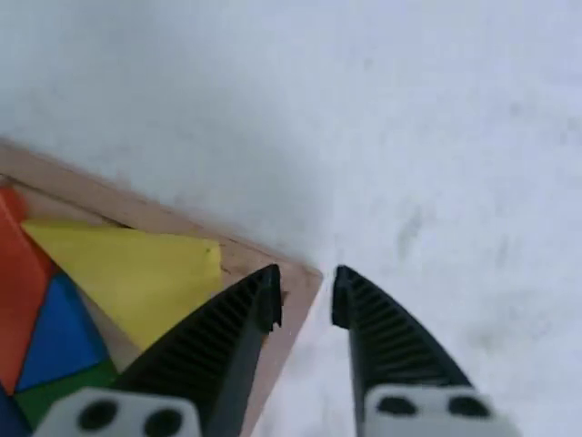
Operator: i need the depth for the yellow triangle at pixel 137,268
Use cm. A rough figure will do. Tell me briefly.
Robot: Approximately 14 centimetres.
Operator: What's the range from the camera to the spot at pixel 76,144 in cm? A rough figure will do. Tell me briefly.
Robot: About 14 centimetres from the camera.
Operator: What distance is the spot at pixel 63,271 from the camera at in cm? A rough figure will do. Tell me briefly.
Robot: Close to 15 centimetres.
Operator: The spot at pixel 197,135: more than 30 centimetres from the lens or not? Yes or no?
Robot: No
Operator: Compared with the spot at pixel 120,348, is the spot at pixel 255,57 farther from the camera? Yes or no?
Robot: No
